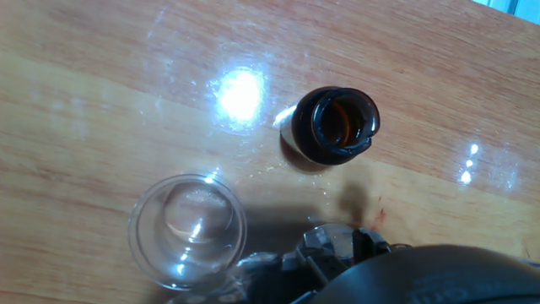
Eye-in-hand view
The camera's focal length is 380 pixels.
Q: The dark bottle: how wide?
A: Measured across, the dark bottle comes to 2.3 inches.
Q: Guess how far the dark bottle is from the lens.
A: The estimated depth of the dark bottle from the camera is 9.6 inches.
